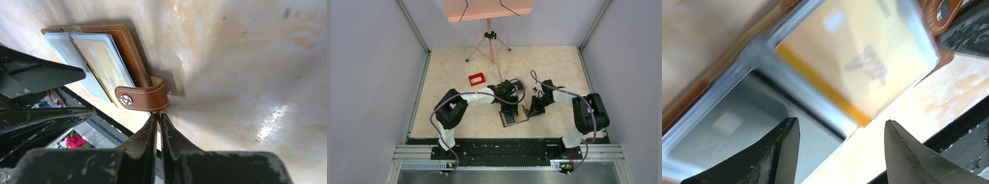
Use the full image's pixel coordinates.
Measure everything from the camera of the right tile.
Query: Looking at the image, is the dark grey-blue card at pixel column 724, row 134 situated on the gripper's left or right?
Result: Left
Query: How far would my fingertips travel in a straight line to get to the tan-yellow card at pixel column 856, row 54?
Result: 37 millimetres
